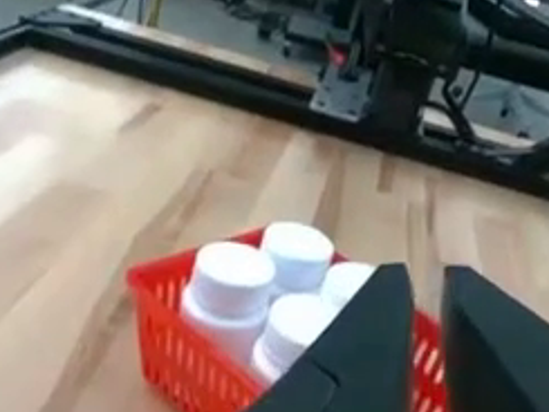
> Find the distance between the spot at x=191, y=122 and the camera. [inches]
25.9 in
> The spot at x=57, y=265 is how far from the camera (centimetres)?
42.9 cm
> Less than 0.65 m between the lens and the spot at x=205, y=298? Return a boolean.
true
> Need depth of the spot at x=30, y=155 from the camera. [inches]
21.1 in
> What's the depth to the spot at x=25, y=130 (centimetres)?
57.0 cm
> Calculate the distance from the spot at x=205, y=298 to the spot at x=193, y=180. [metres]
0.252 m
